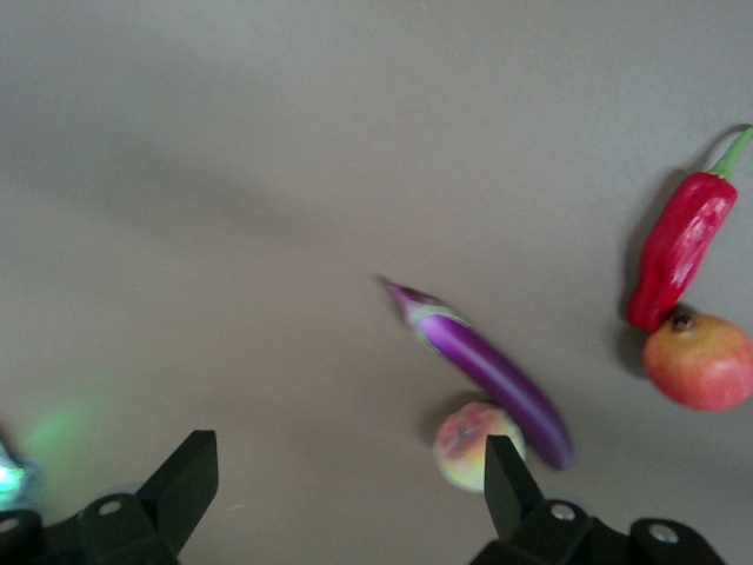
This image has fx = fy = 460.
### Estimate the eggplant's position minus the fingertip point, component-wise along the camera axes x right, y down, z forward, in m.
(0.103, 0.009, 0.227)

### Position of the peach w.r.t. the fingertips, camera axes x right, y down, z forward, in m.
(0.089, 0.081, 0.245)

